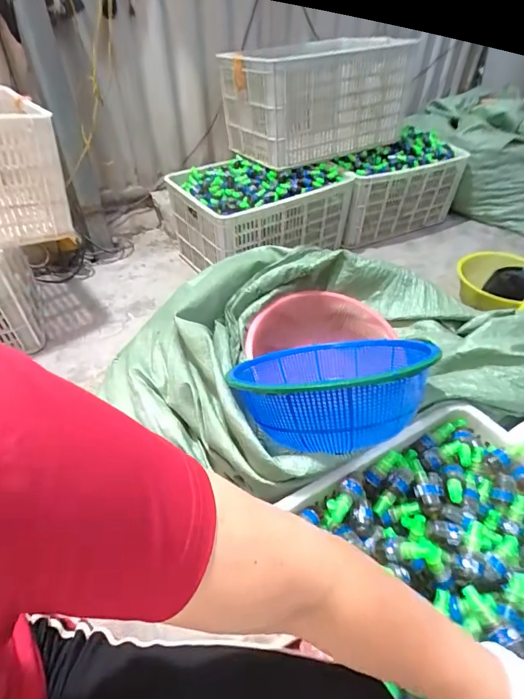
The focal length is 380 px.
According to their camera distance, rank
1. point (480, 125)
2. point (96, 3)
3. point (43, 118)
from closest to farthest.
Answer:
1. point (43, 118)
2. point (96, 3)
3. point (480, 125)

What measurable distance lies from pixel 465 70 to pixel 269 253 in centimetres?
201.0

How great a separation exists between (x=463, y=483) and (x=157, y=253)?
54.85 inches

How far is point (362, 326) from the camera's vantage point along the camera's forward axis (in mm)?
962

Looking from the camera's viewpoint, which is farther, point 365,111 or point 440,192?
point 440,192

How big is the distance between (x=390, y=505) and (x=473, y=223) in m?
1.568

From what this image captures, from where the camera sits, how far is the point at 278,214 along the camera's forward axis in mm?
1235

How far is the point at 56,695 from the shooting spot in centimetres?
31.6

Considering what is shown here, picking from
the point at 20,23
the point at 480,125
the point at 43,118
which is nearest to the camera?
the point at 43,118

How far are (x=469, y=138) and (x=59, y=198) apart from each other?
155.6 centimetres

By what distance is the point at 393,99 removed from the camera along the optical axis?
1347 mm

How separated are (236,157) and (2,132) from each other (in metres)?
0.759

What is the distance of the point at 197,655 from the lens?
35.1 centimetres

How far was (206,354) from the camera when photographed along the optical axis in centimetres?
67.4

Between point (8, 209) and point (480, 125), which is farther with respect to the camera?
point (480, 125)

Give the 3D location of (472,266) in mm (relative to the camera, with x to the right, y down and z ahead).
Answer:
(706, -277, 1272)

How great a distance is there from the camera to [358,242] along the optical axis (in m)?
1.557

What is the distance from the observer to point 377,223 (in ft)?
4.940

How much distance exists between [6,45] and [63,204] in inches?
22.52

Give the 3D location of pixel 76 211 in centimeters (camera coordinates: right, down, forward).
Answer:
(-69.3, -51.7, 141.9)

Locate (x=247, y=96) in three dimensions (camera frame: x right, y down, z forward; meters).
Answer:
(-0.045, -0.813, 1.220)

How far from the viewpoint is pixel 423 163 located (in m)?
1.425

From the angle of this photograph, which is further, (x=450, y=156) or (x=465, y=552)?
(x=450, y=156)
